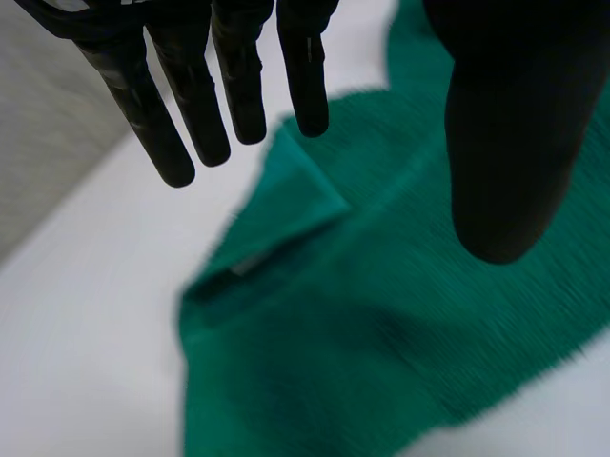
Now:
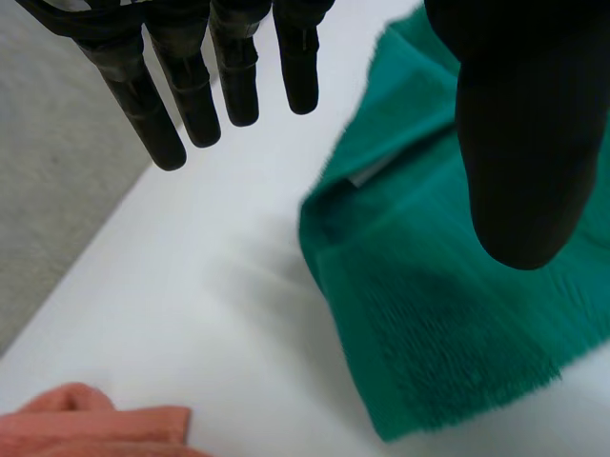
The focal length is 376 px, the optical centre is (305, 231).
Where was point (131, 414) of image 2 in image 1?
out of view
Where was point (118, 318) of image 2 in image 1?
out of view
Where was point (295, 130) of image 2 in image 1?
[195, 200]
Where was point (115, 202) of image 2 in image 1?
[3, 253]
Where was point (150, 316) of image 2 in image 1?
[16, 397]
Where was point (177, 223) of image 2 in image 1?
[66, 287]
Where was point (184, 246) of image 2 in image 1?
[68, 315]
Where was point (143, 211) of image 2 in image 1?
[32, 268]
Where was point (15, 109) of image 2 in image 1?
out of view
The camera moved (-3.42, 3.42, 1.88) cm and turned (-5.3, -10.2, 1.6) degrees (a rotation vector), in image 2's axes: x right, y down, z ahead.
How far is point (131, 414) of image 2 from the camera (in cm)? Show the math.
Same point in image 1: out of view, so can't triangulate
Depth ~ 23.3 cm
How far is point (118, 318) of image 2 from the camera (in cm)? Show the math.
Same point in image 1: out of view, so can't triangulate
Depth ~ 35.3 cm
